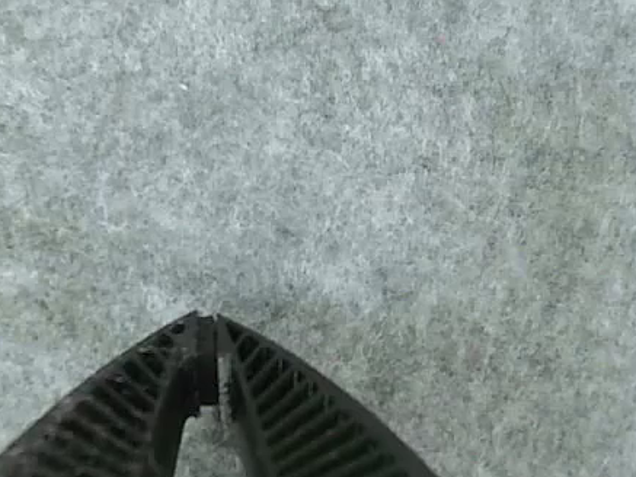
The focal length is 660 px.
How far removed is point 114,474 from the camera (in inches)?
3.57

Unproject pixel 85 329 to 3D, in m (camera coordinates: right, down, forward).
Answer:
(-0.048, 0.019, 0.132)

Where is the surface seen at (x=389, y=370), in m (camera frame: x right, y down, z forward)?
(0.015, 0.029, 0.145)

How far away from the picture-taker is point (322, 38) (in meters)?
0.150

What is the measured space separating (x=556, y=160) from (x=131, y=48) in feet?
0.332

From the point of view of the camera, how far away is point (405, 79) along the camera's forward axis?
15.6 centimetres

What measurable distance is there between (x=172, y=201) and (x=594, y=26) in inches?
4.35

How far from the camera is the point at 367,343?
145mm

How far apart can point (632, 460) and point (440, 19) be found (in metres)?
0.111

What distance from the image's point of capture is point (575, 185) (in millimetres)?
163

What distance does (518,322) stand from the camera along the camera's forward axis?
0.155 meters

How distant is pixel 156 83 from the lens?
0.139 m

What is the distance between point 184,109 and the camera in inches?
5.50

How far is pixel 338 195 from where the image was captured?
14.9cm

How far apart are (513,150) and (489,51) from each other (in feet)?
0.079

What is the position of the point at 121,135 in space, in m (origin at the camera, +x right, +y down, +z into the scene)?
(-0.041, -0.022, 0.137)

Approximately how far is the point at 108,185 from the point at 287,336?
1.95 inches

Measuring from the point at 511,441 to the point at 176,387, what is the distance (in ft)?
0.263
